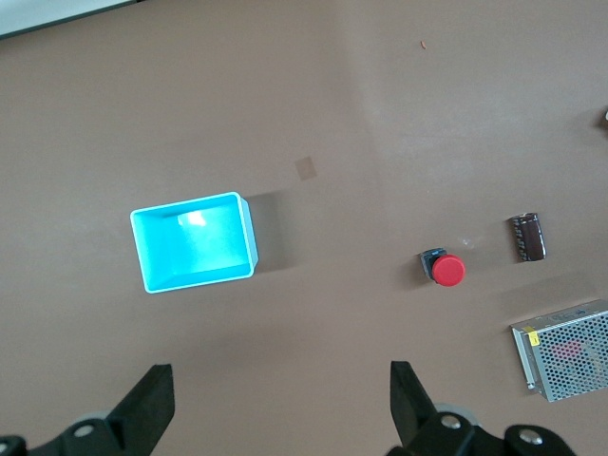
<question>Along the gripper frame's vertical axis, how far is the cyan bin seen at column 195, row 242 from where the gripper points?</question>
<answer>1.5 centimeters up</answer>
<question>The cyan bin seen at column 195, row 242: how far in front of the fingers, along the direction the hand points?</question>
<answer>roughly 36.8 centimeters</answer>
<question>What is the lateral distance, with direction, from the gripper tips to the cyan bin seen at column 195, row 242?</question>
<answer>15.1 centimeters to the left</answer>
